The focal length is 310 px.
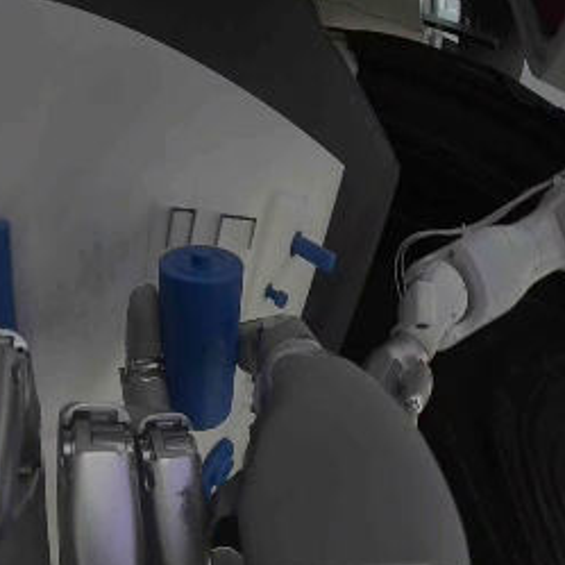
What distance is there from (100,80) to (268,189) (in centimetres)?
15.6

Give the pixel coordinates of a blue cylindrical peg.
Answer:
(196, 334)

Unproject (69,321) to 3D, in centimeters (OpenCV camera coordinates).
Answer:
(-10.3, 1.1, 12.5)

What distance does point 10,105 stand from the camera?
0.080 m

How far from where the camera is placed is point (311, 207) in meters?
0.335

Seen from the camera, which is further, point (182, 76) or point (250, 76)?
point (250, 76)

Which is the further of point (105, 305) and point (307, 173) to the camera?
point (307, 173)

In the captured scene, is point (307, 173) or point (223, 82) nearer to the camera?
point (223, 82)

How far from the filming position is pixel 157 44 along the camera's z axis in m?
0.131

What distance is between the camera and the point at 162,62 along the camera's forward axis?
5.36 inches

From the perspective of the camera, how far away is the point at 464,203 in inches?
53.65

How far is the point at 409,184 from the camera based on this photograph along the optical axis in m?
1.403

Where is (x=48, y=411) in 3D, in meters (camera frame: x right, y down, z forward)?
(-0.122, 0.050, 0.122)

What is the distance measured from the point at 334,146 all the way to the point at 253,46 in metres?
0.177

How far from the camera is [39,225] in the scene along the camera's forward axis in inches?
4.01

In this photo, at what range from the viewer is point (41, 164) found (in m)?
0.097

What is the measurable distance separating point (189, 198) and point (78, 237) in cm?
7.2

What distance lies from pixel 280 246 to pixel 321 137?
0.106 metres
